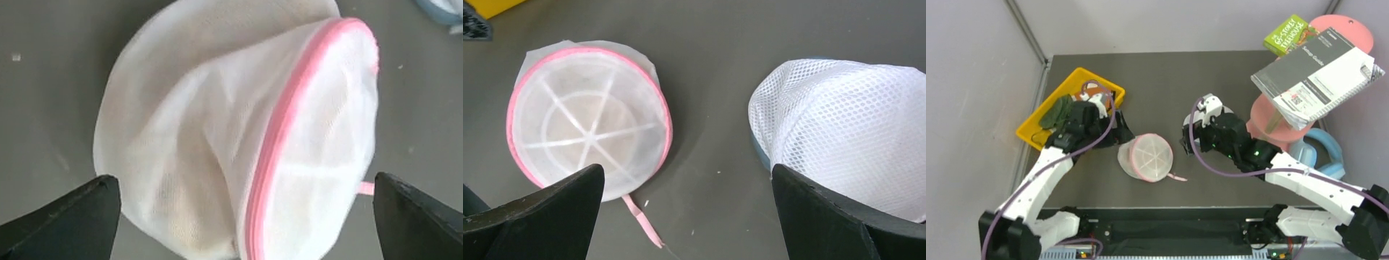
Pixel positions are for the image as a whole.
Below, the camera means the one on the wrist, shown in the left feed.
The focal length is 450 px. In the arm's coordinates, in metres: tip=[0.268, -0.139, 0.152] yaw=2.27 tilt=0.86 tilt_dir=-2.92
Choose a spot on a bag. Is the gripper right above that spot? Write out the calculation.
Bag: at (236, 148)
Going straight down, the gripper lands at: (168, 146)
Offset right in the image ≈ 0.024 m
Offset up in the image ≈ 0.001 m
Image right, in the arm's axes = (cos(yaw), sin(yaw)) = (cos(2.27), sin(2.27)) = (-0.644, 0.765)
Image up, in the arm's axes = (-sin(yaw), cos(yaw)) = (-0.765, -0.644)
Move = offset right × image right + offset up × image up = 0.024 × (-0.644, 0.765) + 0.001 × (-0.765, -0.644) = (-0.016, 0.018) m
Goal = tip + move = (0.268, -0.139) + (-0.016, 0.018) = (0.252, -0.121) m
Length of the move = √((-0.016)² + 0.018²) = 0.024 m
Lined up (within 0.02 m)? 0.024 ≥ 0.02, so no
